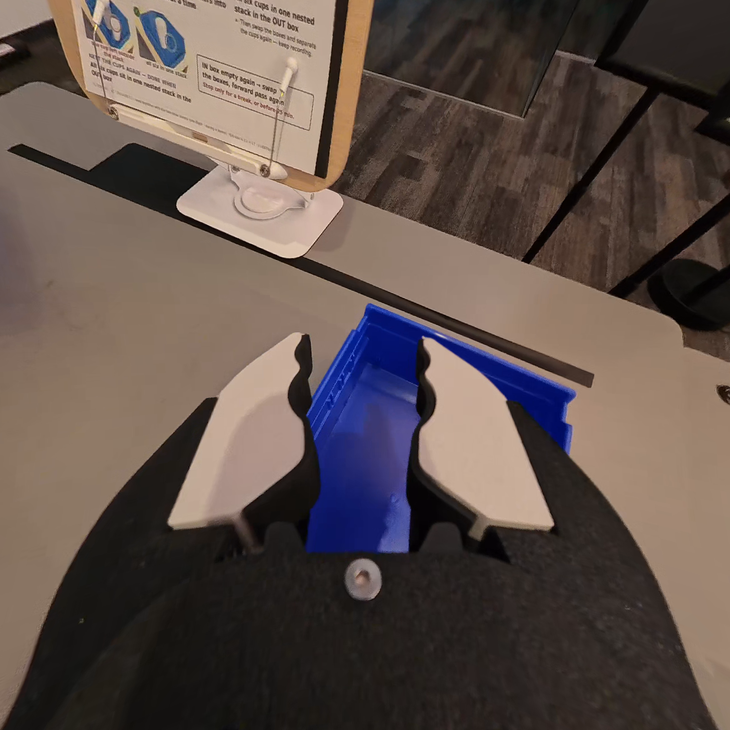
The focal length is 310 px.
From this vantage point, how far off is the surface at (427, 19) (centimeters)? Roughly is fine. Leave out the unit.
279
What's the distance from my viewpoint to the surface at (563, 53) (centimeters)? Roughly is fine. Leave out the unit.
269
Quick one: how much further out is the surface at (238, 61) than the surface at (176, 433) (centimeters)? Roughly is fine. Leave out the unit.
21
